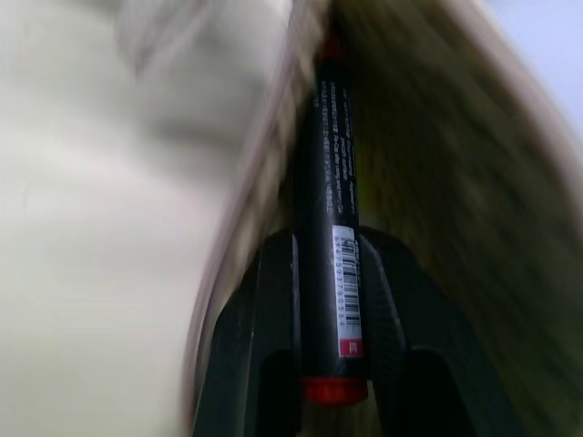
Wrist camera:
Q1. Depth to the red marker located at x=328, y=183, please. Measure in cm. Reply in plain English.
A1. The red marker located at x=328, y=183 appears at a camera distance of 9.0 cm.

Q2. Depth to pixel x=120, y=141, please. Measure in cm. Reply in plain English.
A2. Pixel x=120, y=141 appears at a camera distance of 12.7 cm.

Q3. Depth to pixel x=266, y=270, please. Measure in cm. Reply in plain English.
A3. Pixel x=266, y=270 appears at a camera distance of 7.2 cm.

Q4. Depth to pixel x=221, y=332, please. Measure in cm. Reply in plain English.
A4. Pixel x=221, y=332 appears at a camera distance of 6.1 cm.

Q5. Depth to pixel x=340, y=190, please. Measure in cm. Reply in plain English.
A5. Pixel x=340, y=190 appears at a camera distance of 9.0 cm.

Q6. Depth to pixel x=292, y=236, please. Measure in cm. Reply in plain English.
A6. Pixel x=292, y=236 appears at a camera distance of 8.7 cm.

Q7. Taking depth into account, what's the distance between pixel x=340, y=190 and the red marker located at x=328, y=183? Measure in cm. Reply in plain English.
A7. The estimated distance from the red marker located at x=328, y=183 to pixel x=340, y=190 is 0.3 cm.

